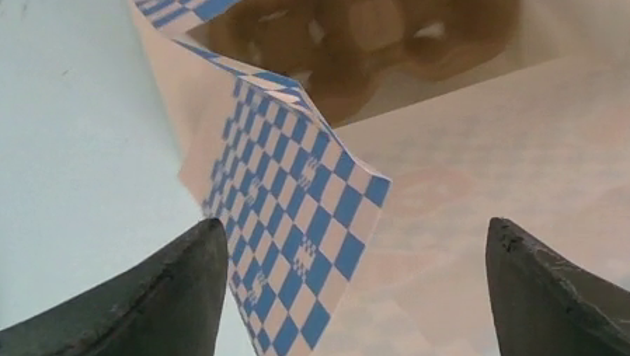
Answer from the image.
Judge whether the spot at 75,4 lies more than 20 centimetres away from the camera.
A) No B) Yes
B

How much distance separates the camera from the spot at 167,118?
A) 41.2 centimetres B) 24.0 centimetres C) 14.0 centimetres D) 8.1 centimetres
A

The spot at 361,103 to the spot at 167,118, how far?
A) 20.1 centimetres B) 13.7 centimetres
B

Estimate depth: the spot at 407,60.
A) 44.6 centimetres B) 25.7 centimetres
A

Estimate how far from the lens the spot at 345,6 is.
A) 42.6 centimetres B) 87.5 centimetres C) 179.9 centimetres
A

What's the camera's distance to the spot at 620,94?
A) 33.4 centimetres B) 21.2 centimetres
A

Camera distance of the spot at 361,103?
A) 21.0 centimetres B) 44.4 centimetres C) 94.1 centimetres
B

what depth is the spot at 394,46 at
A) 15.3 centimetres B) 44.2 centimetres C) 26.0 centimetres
B

